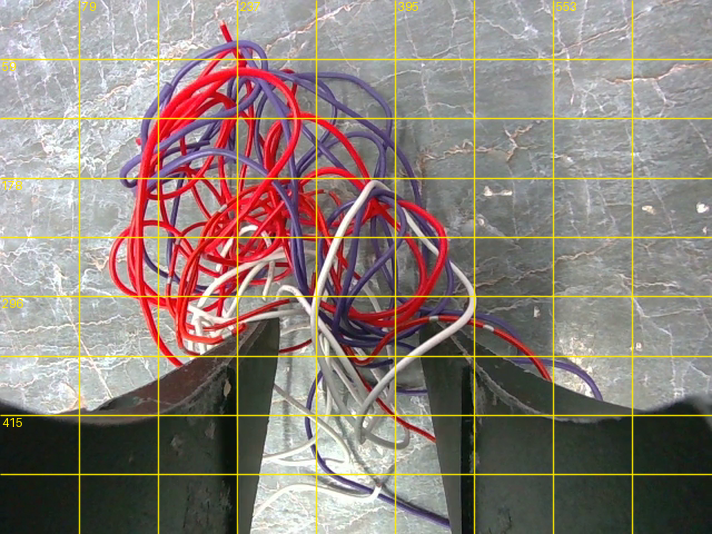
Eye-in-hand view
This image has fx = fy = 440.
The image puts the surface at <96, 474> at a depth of 1.9 inches.
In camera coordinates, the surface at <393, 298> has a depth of 6.2 inches.
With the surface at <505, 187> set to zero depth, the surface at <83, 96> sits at 2.4 inches.
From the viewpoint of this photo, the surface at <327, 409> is 6.5 inches away.
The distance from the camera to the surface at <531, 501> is 2.5 inches.
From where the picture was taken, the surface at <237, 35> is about 7.0 inches away.
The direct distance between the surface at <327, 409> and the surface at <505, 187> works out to 4.0 inches.
